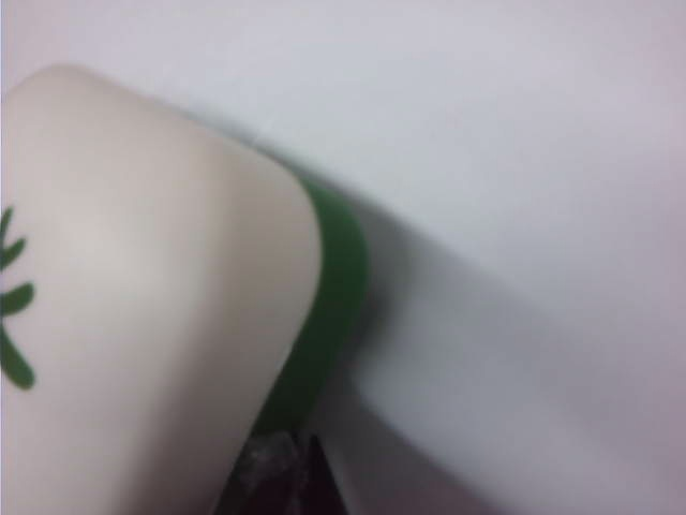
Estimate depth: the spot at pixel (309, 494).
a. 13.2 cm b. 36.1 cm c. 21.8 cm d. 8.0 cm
d
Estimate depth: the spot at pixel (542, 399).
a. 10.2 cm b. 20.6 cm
a
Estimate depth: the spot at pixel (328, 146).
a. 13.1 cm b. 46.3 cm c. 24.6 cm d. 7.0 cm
a
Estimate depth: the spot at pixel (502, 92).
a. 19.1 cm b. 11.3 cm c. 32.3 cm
b
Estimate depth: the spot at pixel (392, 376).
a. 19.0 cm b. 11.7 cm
b
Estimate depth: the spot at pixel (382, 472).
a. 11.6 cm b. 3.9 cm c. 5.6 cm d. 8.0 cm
a
